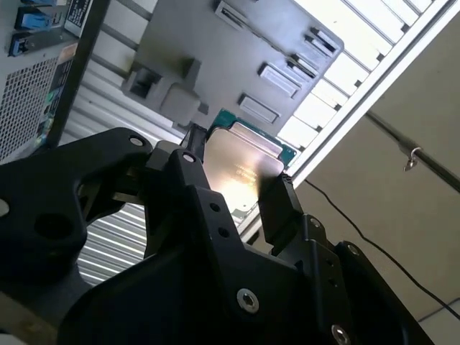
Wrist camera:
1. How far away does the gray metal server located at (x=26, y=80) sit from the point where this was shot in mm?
The gray metal server located at (x=26, y=80) sits about 260 mm away.
